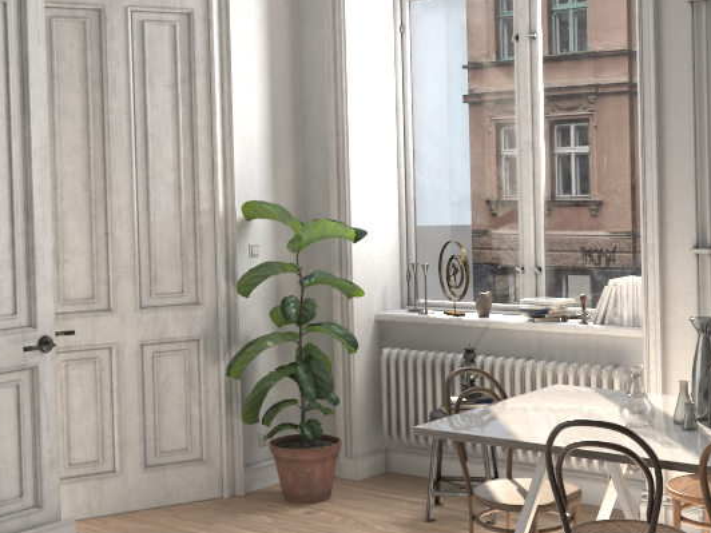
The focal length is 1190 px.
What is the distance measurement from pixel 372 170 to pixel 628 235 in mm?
1554

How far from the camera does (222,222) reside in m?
6.50

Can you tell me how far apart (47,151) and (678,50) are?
3010mm

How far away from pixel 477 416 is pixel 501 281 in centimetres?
219

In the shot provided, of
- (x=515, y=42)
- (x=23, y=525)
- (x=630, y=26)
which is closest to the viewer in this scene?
(x=23, y=525)

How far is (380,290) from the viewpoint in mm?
7032

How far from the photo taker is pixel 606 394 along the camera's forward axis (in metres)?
5.08

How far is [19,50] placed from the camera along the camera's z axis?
5.49 m

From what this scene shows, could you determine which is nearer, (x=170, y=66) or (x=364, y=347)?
(x=170, y=66)

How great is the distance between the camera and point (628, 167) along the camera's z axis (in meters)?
6.25

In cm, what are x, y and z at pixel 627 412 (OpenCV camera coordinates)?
(100, 53, 440)

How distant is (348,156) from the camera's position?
6.78 meters

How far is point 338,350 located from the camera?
6888mm

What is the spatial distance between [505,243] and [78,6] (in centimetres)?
269

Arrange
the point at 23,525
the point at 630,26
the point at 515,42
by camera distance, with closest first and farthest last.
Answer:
the point at 23,525, the point at 630,26, the point at 515,42

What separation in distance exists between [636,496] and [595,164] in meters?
1.74

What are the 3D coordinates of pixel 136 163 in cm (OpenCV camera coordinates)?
(-116, -55, 627)

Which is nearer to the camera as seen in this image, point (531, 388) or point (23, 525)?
point (23, 525)

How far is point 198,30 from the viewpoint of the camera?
6.38m

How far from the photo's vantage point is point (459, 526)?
5.92 metres

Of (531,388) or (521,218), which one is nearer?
(531,388)

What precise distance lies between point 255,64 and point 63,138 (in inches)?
47.9

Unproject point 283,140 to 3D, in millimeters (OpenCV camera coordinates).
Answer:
(-417, -734, 6882)
